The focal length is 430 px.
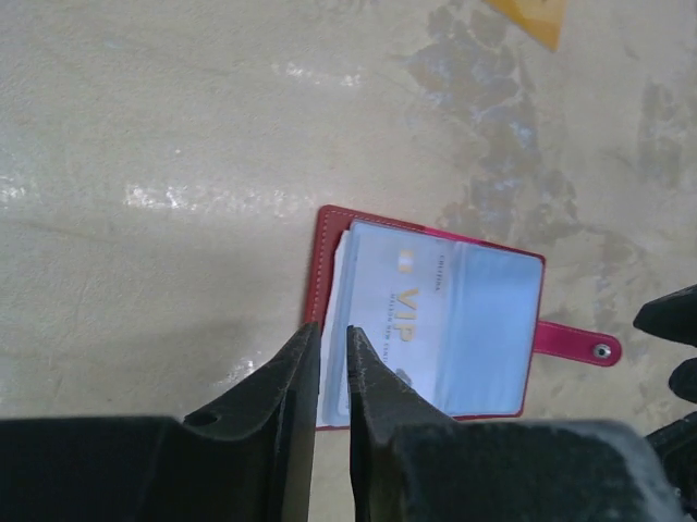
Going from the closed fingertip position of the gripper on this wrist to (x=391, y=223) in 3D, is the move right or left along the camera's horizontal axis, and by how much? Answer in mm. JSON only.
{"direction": "right", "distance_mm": 26}

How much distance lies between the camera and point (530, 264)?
0.829 ft

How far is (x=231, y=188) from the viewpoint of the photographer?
173 millimetres

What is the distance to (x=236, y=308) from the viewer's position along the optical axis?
17.7cm

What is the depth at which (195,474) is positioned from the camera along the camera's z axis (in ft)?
0.104

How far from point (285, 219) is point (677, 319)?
174 millimetres

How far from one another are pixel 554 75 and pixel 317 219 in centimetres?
19.5

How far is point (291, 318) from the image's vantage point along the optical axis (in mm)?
190

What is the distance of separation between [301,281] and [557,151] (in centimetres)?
19.8

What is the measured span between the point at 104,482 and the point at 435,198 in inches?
8.39

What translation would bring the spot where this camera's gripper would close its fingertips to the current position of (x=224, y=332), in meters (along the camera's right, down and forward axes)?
(-0.046, 0.004, 0.027)

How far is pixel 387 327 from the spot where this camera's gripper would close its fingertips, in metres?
0.063

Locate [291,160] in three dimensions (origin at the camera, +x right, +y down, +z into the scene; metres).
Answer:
(-0.028, -0.046, 0.186)

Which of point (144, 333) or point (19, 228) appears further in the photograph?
point (144, 333)

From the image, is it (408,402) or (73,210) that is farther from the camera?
(73,210)

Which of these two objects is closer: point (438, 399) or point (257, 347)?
point (257, 347)

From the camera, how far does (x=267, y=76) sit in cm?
17.8

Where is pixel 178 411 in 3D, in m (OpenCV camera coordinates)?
(-0.070, 0.058, 0.168)

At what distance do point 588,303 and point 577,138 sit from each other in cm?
11.8

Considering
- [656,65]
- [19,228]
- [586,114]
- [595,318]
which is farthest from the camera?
[656,65]

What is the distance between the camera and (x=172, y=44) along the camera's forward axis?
0.522 ft

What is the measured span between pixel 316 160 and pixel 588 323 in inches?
9.42

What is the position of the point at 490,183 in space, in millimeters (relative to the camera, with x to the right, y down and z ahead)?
(79, -48, 248)

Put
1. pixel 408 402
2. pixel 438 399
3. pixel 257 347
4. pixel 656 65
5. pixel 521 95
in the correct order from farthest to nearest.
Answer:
pixel 656 65 > pixel 521 95 > pixel 438 399 > pixel 257 347 > pixel 408 402

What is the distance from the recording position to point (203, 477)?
0.033m

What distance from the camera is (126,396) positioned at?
0.158 metres

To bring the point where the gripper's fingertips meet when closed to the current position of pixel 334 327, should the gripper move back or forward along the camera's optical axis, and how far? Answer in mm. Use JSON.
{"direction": "forward", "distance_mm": 45}
